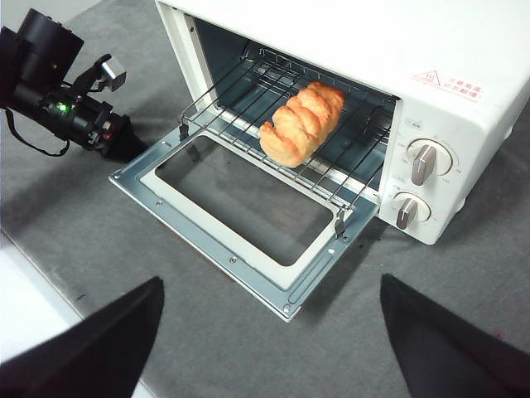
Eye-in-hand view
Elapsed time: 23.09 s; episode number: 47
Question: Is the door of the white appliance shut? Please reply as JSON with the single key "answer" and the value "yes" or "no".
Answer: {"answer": "no"}

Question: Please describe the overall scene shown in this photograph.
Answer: A white toaster oven stands on a dark grey surface with its door lowered, and a golden-brown piece of bread rests on its wire rack. A black robotic device with a small green light is visible at the left. Two dark, blurred gripper fingers extend into view from the bottom edge.

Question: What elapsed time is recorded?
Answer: 23.09 s

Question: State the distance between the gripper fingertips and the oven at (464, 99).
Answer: 21.8 centimeters

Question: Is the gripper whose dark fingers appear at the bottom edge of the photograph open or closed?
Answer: It is open.

